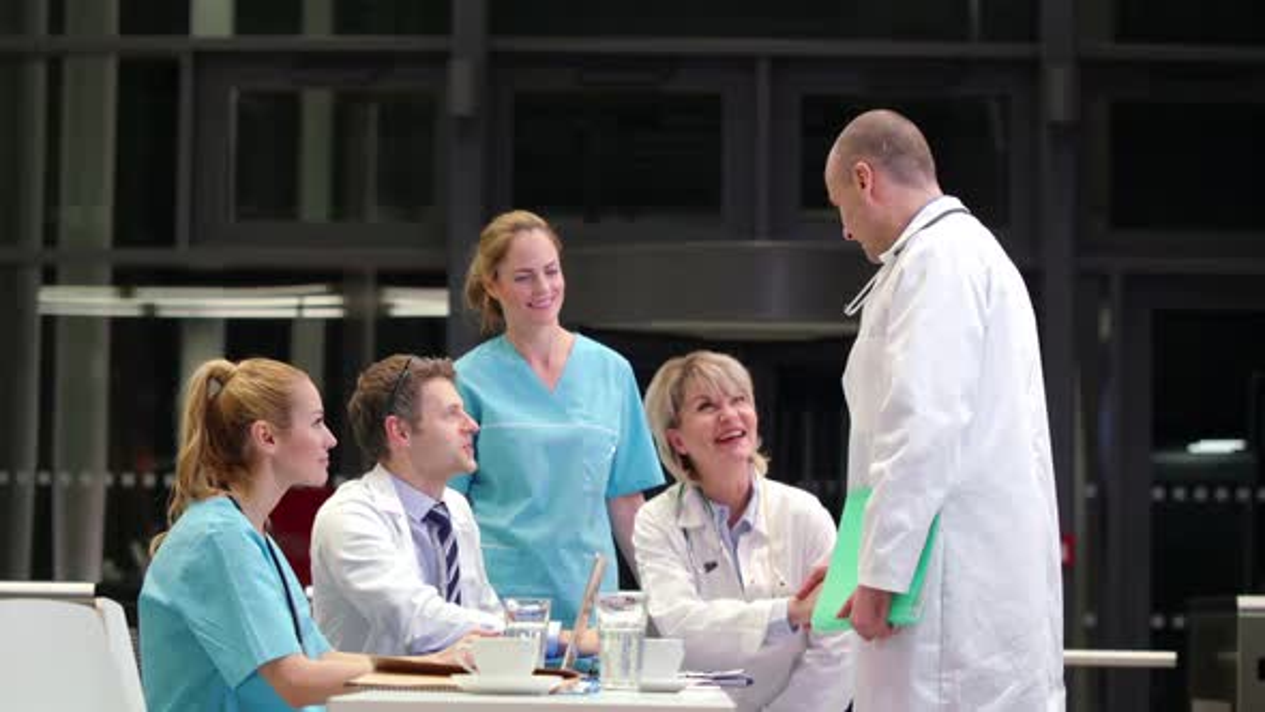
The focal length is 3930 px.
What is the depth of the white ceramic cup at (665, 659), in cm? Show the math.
Edge pixels: (639, 658), (684, 658)
True size: about 5.5 cm
Size in pixels = 684 - 639 = 45 px
Depth = focal length * true size / size in pixels = 3930 * 5.5 / 45 = 480.3 cm
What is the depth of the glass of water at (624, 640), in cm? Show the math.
Edge pixels: (621, 591), (621, 689)
True size: about 12.2 cm
Size in pixels = 689 - 591 = 98 px
Depth = focal length * true size / size in pixels = 3930 * 12.2 / 98 = 489.2 cm
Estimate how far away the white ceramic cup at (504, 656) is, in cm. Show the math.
Edge pixels: (471, 657), (538, 657)
True size: about 7.9 cm
Size in pixels = 538 - 471 = 67 px
Depth = focal length * true size / size in pixels = 3930 * 7.9 / 67 = 463.4 cm
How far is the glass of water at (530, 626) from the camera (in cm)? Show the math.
Edge pixels: (537, 598), (537, 666)
True size: about 8.3 cm
Size in pixels = 666 - 598 = 68 px
Depth = focal length * true size / size in pixels = 3930 * 8.3 / 68 = 479.7 cm
